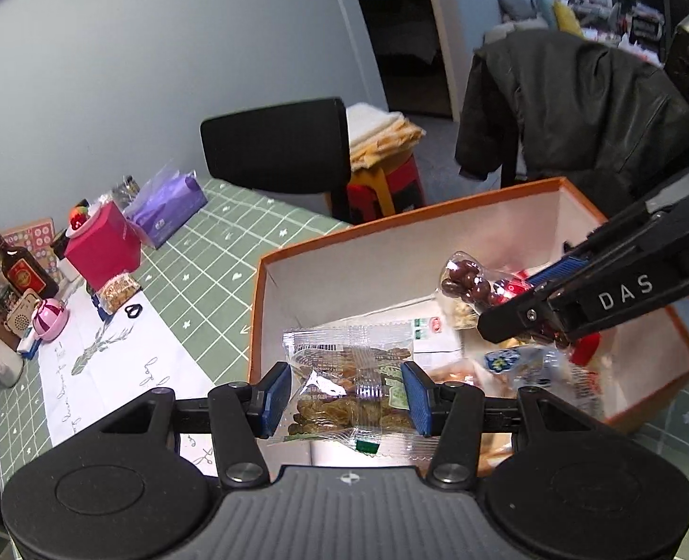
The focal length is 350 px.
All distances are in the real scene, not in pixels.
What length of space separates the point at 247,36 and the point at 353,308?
0.953 m

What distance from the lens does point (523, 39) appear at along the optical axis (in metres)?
0.495

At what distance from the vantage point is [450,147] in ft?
6.534

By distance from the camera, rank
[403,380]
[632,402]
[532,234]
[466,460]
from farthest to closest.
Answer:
[532,234] → [632,402] → [403,380] → [466,460]

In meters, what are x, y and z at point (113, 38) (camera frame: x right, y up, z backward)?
(-0.586, 0.612, -0.580)

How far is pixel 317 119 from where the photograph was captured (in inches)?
22.58

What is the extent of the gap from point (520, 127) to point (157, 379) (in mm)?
697

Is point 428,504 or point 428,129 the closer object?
point 428,504

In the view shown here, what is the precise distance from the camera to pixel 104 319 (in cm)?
51.9

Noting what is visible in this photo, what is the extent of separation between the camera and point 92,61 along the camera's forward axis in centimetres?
57.0

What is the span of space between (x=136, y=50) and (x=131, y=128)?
219mm

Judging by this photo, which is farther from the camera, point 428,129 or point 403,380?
point 428,129

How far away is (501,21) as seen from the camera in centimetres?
189.1

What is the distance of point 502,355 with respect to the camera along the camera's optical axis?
0.233 meters

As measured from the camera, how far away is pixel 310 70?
3.454 feet

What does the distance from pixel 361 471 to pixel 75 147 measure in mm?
958

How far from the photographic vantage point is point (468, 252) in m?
0.325

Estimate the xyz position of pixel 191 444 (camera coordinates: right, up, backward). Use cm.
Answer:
(-16.3, -17.4, -31.8)

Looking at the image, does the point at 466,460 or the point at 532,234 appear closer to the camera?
the point at 466,460

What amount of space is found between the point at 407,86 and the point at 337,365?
10.752 ft

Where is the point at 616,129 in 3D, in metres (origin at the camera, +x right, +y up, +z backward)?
(0.461, 0.259, -0.421)

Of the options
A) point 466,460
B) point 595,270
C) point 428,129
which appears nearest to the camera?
point 466,460

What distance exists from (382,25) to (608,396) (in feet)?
11.542
